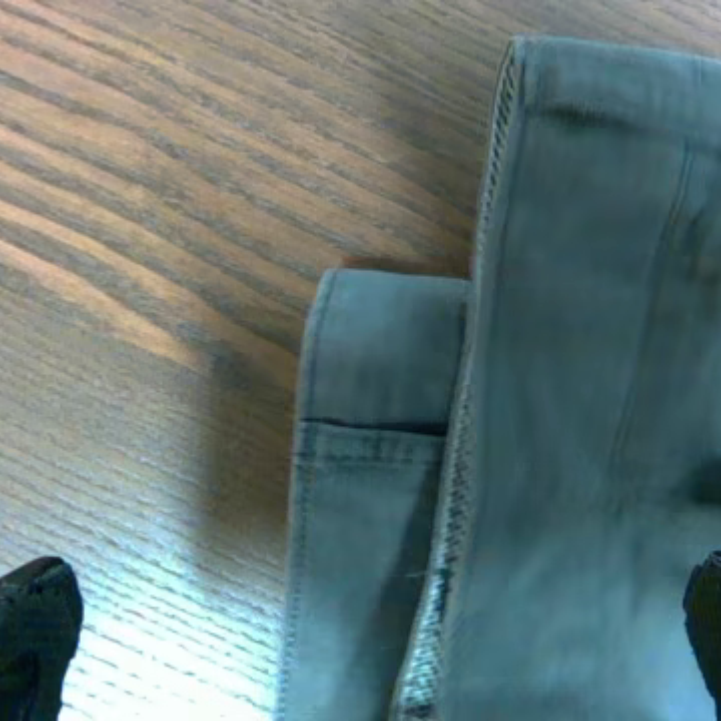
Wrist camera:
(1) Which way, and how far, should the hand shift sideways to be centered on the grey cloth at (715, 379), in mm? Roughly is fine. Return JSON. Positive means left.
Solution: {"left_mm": -99}
